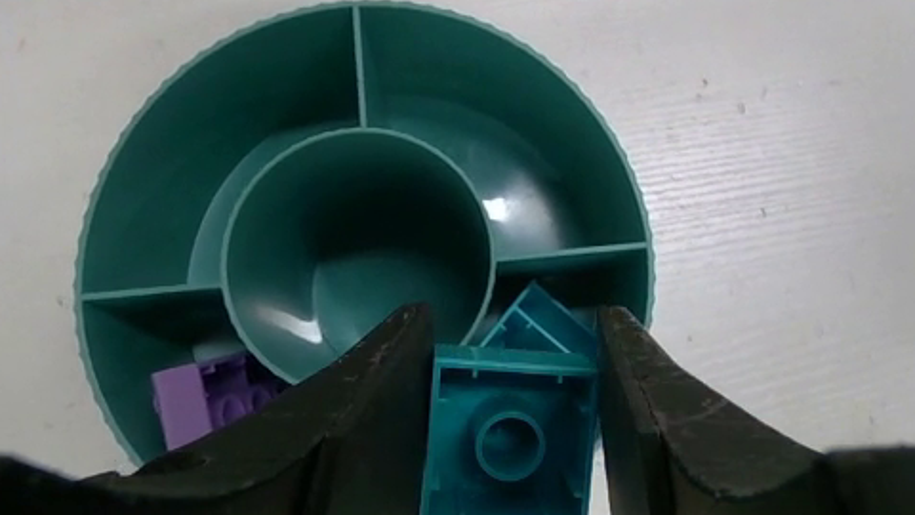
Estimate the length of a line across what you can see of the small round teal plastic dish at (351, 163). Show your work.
True span ≈ 14.2 cm
Edge pixels: (76, 277), (606, 127)
Span in the image = sqrt((606 - 76)^2 + (277 - 127)^2) = 551 px
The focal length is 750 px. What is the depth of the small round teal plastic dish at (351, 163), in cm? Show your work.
Depth = focal length * true span / span in the image = 750 * 14.2 / 551 = 19.3 cm
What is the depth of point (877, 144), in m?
0.314
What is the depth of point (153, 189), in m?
0.213
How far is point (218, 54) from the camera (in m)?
0.198
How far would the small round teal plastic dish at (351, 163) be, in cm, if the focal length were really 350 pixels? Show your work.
Depth = focal length * true span / span in the image = 350 * 14.2 / 551 = 9.0 cm
